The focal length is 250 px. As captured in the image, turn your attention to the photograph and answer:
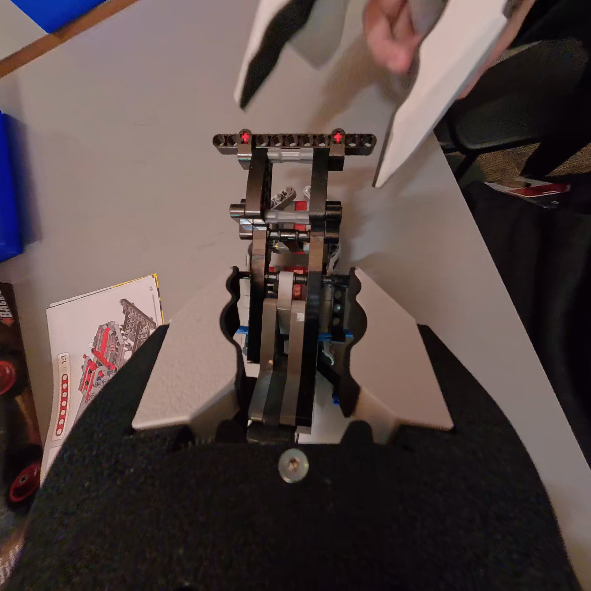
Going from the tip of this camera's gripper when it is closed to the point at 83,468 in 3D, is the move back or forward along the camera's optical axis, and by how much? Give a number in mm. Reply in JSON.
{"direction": "back", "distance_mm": 100}

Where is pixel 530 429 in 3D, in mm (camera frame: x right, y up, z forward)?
(165, -94, 174)

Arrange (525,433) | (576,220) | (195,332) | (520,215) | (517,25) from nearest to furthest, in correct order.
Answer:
(195,332) < (517,25) < (525,433) < (576,220) < (520,215)

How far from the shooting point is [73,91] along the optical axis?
0.283 meters

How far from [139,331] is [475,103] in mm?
389

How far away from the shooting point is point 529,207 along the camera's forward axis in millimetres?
250

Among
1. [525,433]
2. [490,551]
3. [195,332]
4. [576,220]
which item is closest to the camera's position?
[490,551]

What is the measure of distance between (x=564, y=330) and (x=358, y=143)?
20.9 cm

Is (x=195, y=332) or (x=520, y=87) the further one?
(x=520, y=87)

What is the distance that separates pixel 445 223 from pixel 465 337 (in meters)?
0.091

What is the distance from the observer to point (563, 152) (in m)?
0.314

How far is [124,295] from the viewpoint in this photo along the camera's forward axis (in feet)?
0.799

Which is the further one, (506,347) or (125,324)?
(125,324)

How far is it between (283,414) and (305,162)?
0.130 m

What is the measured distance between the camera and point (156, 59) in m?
0.267

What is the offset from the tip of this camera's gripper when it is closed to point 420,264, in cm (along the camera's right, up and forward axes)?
(10.0, 1.0, 4.6)

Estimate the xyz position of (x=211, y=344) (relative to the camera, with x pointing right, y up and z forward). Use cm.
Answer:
(-2.8, -1.7, 8.3)

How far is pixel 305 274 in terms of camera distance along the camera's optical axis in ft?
0.447

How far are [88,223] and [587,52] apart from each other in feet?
1.524

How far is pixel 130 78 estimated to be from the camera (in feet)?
0.886

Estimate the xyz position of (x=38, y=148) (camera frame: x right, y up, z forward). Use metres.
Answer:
(-0.293, 0.168, 0.283)

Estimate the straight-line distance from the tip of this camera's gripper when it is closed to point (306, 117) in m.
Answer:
0.170

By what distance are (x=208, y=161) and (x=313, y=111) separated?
4.32 inches

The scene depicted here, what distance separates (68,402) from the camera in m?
0.237

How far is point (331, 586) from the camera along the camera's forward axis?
0.121ft

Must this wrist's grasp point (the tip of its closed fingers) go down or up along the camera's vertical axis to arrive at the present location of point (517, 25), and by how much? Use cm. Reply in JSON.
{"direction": "up", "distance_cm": 12.1}
